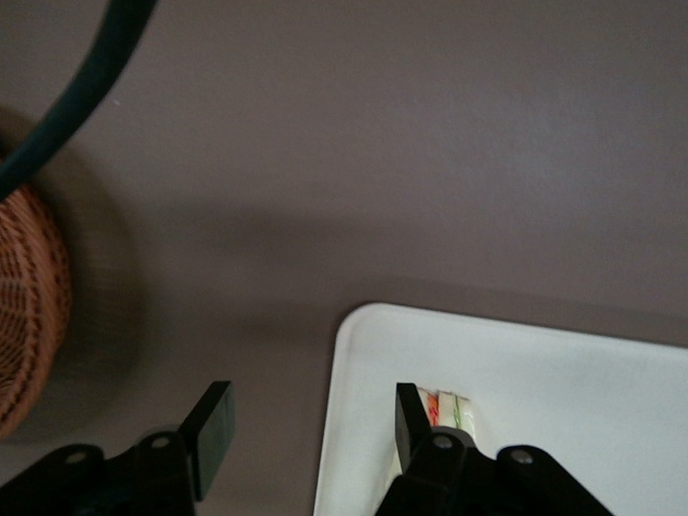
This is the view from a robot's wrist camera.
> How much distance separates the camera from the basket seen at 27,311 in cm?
29.0 cm
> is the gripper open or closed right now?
it's open, with a clear gap between the two black fingers.
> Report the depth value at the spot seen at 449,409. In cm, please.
32.6 cm
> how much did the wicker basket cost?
i can't tell what the basket cost from a photo.
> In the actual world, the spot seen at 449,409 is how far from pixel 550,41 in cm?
27.4 cm
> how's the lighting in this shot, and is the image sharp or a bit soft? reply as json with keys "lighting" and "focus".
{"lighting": "dim", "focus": "a bit soft"}
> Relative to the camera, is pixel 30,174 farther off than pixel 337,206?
No
